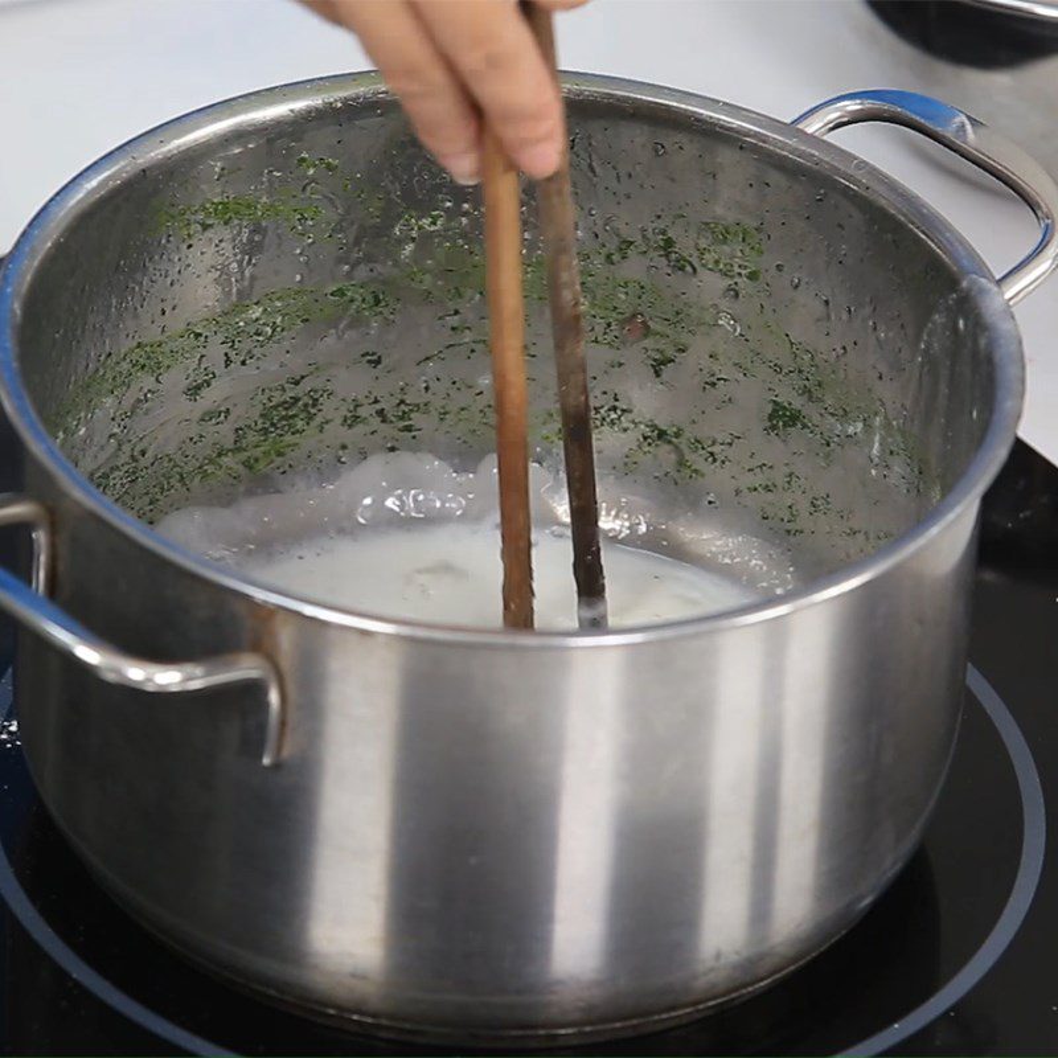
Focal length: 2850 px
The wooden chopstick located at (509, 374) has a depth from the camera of 72 cm.
